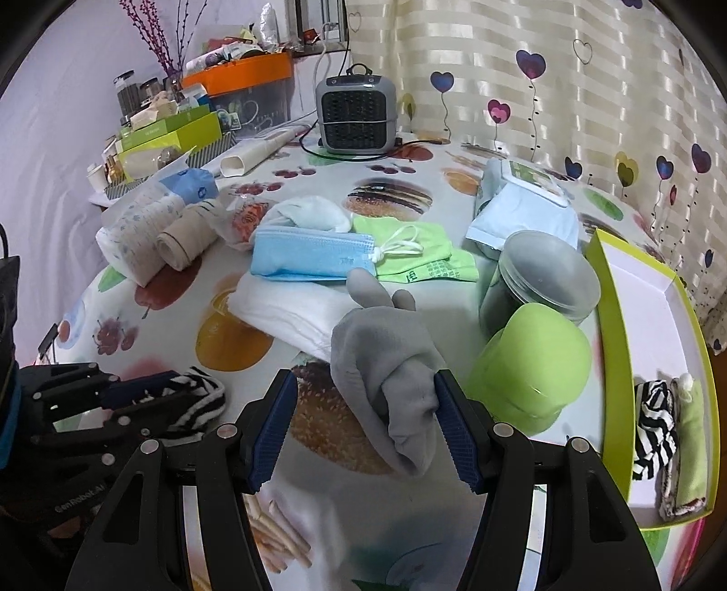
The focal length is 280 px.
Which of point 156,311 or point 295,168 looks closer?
point 156,311

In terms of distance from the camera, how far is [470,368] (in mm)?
162

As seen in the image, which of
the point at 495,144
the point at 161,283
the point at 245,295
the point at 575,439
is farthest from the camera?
the point at 495,144

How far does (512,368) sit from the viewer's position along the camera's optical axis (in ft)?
0.324

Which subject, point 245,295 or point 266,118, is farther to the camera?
point 266,118

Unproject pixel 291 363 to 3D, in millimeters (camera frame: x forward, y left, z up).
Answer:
(169, 44, -37)

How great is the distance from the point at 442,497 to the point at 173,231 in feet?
0.941

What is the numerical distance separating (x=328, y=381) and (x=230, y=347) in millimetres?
75

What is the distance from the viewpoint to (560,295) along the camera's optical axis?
0.122 m

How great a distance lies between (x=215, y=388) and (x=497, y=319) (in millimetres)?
178

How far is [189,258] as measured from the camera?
226 millimetres

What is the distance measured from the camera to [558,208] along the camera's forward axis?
0.176 metres

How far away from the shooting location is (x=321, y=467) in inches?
5.03

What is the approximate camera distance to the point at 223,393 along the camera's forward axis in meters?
0.149

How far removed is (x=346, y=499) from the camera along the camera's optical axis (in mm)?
116

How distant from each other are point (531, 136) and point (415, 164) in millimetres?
312

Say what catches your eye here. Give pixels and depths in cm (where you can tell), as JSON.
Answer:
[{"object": "lime-green cup", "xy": [531, 368], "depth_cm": 9.6}, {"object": "green pouch", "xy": [422, 254], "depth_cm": 21.1}, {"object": "folded white towel", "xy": [286, 313], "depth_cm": 16.9}, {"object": "yellow-green tray", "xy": [613, 291]}, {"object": "small grey heater", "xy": [357, 114], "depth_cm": 33.5}, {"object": "grey glove", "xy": [386, 373], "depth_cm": 11.0}]

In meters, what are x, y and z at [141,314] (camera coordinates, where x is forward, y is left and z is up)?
(0.202, 0.205, -0.009)
